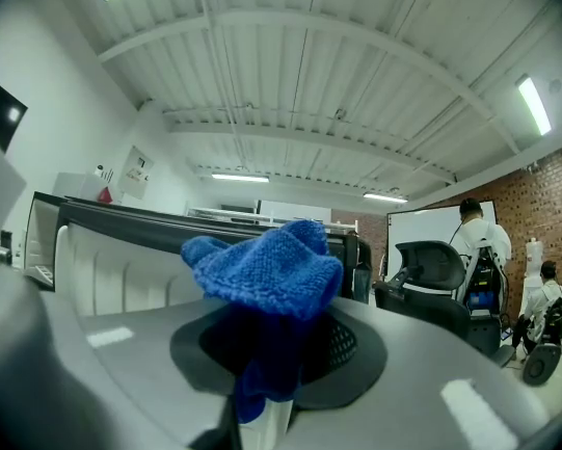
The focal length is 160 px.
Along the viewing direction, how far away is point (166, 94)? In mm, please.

1420 millimetres

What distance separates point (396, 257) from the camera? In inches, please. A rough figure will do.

58 inches

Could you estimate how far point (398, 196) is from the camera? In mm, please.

3182 millimetres

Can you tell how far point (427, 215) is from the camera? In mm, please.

1289 millimetres

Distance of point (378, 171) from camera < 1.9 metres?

no

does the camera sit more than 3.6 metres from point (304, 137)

no

